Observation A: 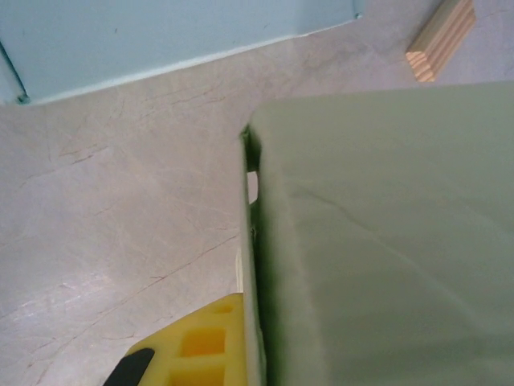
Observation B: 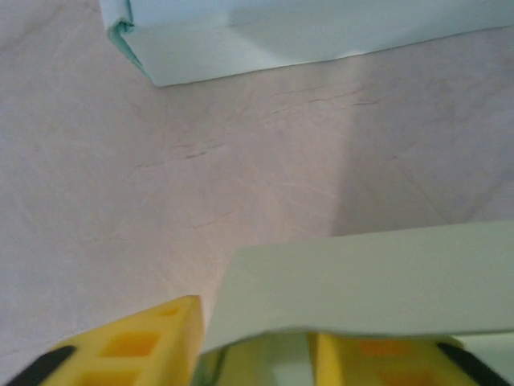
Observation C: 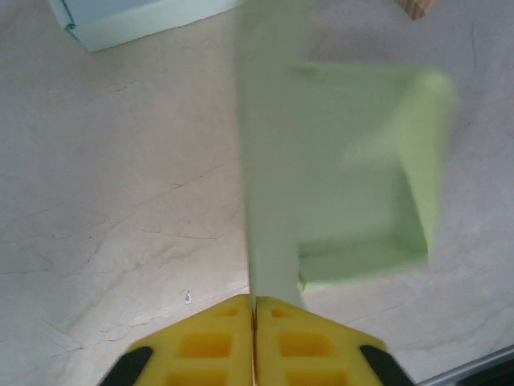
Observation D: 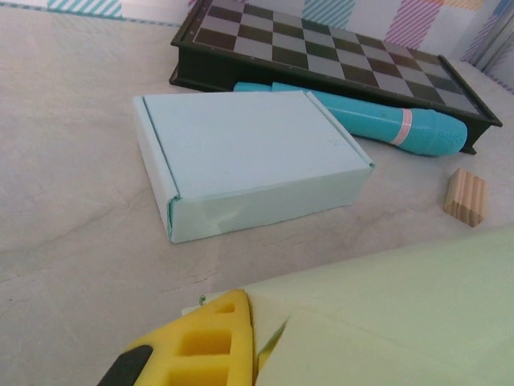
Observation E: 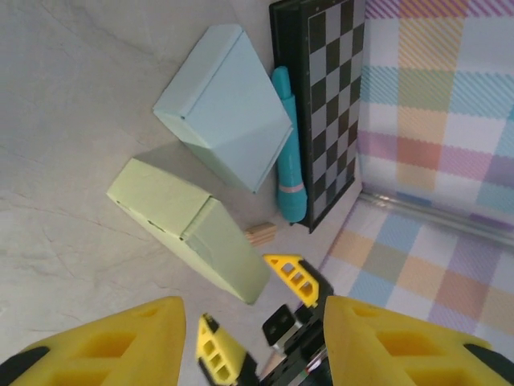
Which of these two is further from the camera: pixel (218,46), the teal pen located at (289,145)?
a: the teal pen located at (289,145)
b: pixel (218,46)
a
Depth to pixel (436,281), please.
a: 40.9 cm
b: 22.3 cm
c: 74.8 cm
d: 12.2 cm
c
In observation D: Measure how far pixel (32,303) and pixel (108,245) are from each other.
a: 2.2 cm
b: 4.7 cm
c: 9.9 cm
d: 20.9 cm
b
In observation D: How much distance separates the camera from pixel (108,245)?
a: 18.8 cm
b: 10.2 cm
a
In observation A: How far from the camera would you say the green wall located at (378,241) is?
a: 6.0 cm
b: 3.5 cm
a
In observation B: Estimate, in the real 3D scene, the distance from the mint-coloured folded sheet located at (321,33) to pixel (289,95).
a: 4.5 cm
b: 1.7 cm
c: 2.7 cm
c
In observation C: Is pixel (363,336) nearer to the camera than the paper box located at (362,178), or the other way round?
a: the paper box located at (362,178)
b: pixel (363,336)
b
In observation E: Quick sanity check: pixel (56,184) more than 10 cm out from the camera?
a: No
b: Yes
b
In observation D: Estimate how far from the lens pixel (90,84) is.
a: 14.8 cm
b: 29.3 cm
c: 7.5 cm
b
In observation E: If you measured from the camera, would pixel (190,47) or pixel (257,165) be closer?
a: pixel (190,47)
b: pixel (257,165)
a
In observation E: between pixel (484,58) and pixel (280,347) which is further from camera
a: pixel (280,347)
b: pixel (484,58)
b
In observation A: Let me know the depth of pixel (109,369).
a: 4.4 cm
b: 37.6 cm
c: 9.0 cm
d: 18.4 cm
d
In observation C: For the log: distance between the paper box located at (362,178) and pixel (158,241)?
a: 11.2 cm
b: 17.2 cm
b
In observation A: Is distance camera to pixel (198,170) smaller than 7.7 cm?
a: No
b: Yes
a
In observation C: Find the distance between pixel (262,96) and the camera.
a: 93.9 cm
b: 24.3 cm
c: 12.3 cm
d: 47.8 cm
b
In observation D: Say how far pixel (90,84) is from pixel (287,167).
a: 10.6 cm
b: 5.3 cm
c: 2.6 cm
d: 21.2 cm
d
